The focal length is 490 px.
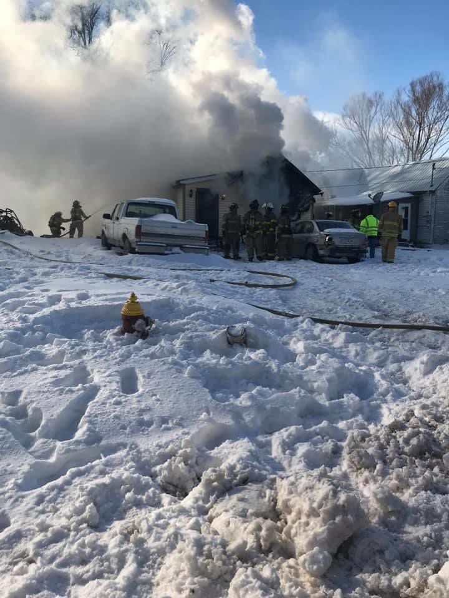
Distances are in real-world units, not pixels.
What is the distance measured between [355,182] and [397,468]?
2939cm

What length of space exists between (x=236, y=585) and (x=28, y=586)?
0.88 meters

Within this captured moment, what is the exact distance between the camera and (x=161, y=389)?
371 centimetres

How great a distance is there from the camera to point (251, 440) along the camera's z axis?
128 inches

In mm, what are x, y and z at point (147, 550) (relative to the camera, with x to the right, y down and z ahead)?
(-360, 1179, 2273)

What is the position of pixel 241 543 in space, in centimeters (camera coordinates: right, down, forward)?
(8, 113, 225)

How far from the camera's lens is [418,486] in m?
2.77

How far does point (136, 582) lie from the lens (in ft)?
6.90

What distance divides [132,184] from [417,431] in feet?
62.2

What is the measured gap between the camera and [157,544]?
230 cm

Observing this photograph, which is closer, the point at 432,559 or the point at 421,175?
the point at 432,559

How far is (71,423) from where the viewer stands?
3.32 meters

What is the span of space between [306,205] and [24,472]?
59.0 ft

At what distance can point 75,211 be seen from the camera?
1795 centimetres

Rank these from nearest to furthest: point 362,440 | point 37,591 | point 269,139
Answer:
point 37,591 → point 362,440 → point 269,139

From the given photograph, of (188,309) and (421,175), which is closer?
(188,309)

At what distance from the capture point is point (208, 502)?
2.62 metres

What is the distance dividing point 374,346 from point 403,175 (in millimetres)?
24448

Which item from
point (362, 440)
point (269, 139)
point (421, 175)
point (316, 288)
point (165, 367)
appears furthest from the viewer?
point (421, 175)

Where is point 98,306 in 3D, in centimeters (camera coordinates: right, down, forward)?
(-134, 8, 518)

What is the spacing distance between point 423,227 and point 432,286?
55.3 ft

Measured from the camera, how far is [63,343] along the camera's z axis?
4.41m

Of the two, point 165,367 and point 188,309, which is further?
point 188,309
